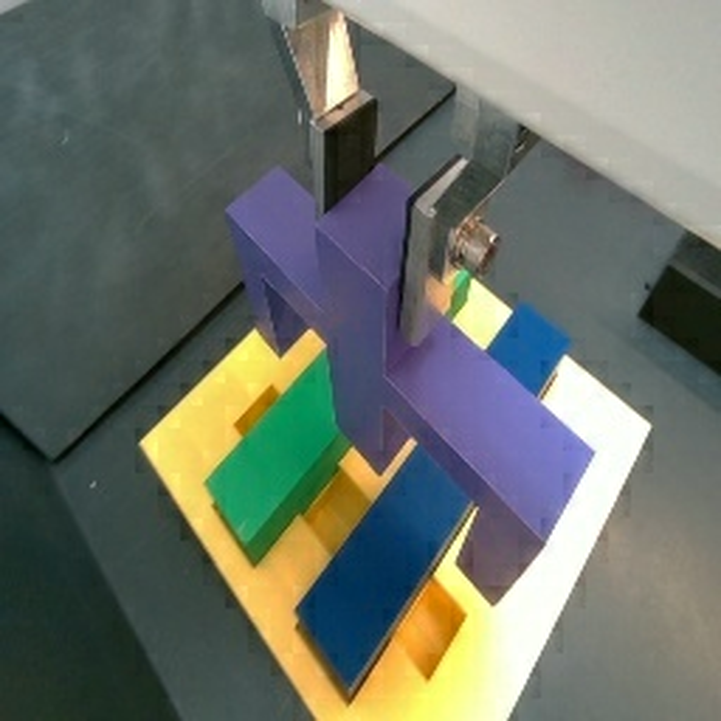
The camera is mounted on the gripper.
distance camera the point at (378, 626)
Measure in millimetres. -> 205mm.
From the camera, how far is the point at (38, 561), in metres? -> Estimated at 0.25m.
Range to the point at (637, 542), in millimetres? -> About 299mm from the camera.
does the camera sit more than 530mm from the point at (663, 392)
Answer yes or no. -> No.
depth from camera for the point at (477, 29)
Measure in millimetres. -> The camera is 66mm from the point at (477, 29).
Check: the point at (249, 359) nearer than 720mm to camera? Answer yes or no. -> Yes.
